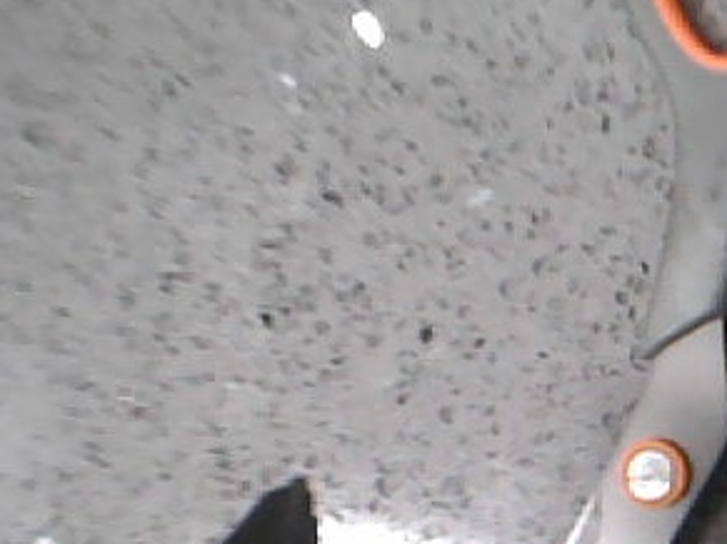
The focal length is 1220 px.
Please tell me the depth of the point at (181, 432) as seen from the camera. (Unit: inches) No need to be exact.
About 9 in.
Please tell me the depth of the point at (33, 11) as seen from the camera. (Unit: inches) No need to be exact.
About 10 in.
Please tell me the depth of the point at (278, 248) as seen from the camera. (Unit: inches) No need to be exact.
About 9 in.
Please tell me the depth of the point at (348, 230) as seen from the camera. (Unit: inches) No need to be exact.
About 9 in.
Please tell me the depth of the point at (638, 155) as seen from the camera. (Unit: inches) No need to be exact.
About 8 in.
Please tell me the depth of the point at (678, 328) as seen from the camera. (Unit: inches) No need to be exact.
About 7 in.
